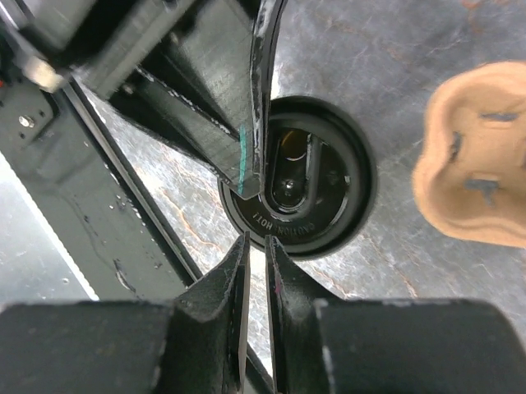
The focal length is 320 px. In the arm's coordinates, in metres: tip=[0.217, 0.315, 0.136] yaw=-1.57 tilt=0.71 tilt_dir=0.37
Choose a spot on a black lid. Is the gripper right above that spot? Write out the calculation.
Black lid: pixel (337, 176)
Where the gripper would land: (272, 225)
Error right in the image ≈ 0.033 m
Error up in the image ≈ 0.029 m
Image right, in the arm's axes = (cos(yaw), sin(yaw)) = (cos(-1.57), sin(-1.57)) = (0.001, -1.000)
Image up, in the arm's axes = (-sin(yaw), cos(yaw)) = (1.000, 0.001)
Move = error right × image right + error up × image up = 0.033 × (0.001, -1.000) + 0.029 × (1.000, 0.001) = (0.029, -0.033) m
New position = tip + move = (0.217, 0.315) + (0.029, -0.033) = (0.246, 0.282) m
Distance to move = √(0.029² + (-0.033)²) = 0.044 m
Lined up (within 0.02 m)? 0.044 ≥ 0.02, so no
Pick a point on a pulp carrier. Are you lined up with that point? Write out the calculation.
Pulp carrier: pixel (472, 160)
Where the gripper would land: (272, 225)
Error right in the image ≈ 0.120 m
Error up in the image ≈ 0.030 m
Image right, in the arm's axes = (cos(yaw), sin(yaw)) = (cos(-1.57), sin(-1.57)) = (0.001, -1.000)
Image up, in the arm's axes = (-sin(yaw), cos(yaw)) = (1.000, 0.001)
Move = error right × image right + error up × image up = 0.120 × (0.001, -1.000) + 0.030 × (1.000, 0.001) = (0.030, -0.120) m
New position = tip + move = (0.217, 0.315) + (0.030, -0.120) = (0.247, 0.195) m
Distance to move = √(0.030² + (-0.120)²) = 0.124 m
Lined up (within 0.02 m)? 0.124 ≥ 0.02, so no
